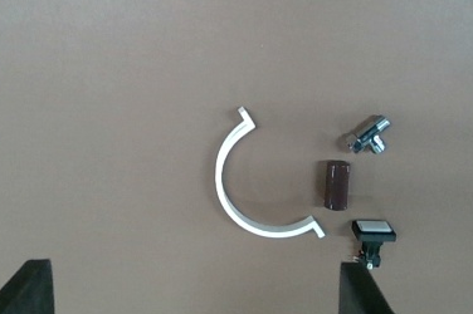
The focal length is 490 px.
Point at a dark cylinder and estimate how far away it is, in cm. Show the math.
Position in the image: (336, 197)
Endpoints: (335, 210), (338, 161)
Apparent size = sqrt((338 - 335)^2 + (210 - 161)^2) = 49 px
Real size ≈ 6.4 cm
Depth = focal length * real size / apparent size = 490 * 6.4 / 49 = 64.0 cm
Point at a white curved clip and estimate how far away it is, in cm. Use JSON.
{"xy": [307, 225], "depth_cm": 63.4}
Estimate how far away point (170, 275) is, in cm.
65.9
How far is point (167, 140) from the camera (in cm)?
63.5
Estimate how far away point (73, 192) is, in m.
0.640
